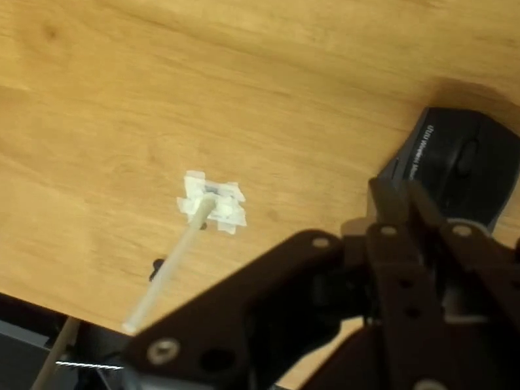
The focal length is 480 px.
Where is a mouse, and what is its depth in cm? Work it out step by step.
Position in the image: (459, 155)
Edges: (410, 134), (511, 192)
Size in the image = √((511 - 410)² + (192 - 134)²) = 116 px
Actual size ≈ 5.6 cm
Depth = focal length × actual size / size in the image = 480 × 5.6 / 116 = 23.2 cm
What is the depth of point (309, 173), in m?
0.29
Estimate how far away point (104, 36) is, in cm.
27.2
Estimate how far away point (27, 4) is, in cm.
27.3
